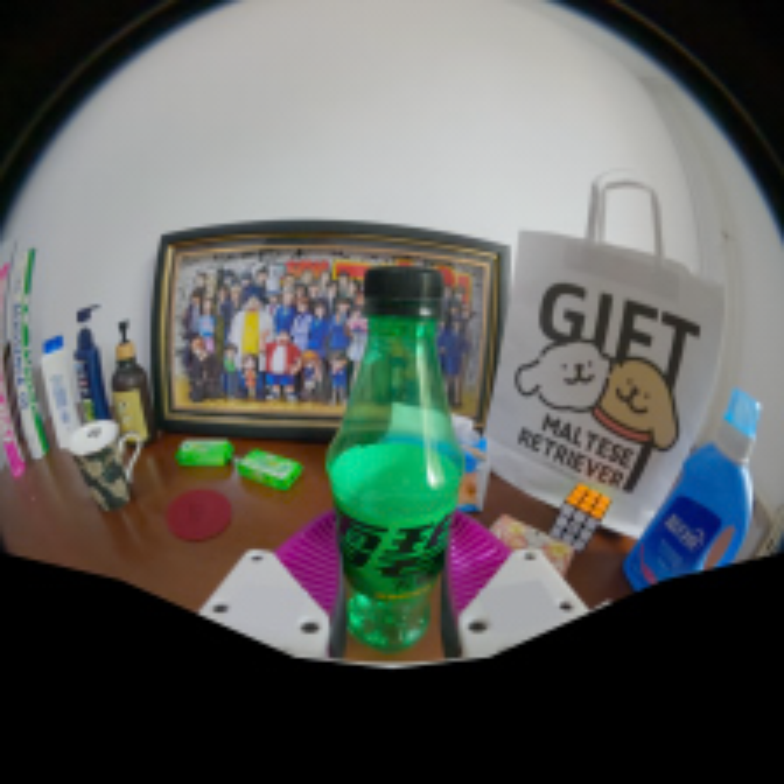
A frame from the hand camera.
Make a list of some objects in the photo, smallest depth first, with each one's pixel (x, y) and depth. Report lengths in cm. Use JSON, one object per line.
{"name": "Rubik's cube", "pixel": [582, 512], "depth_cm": 27.5}
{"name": "red round coaster", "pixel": [197, 516], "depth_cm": 28.4}
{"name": "white paper gift bag", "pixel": [607, 369], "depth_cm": 29.8}
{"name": "green snack packet", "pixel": [194, 453], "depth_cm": 37.0}
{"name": "green snack packet", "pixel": [260, 467], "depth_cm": 37.0}
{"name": "framed group photo", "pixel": [257, 330], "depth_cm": 44.4}

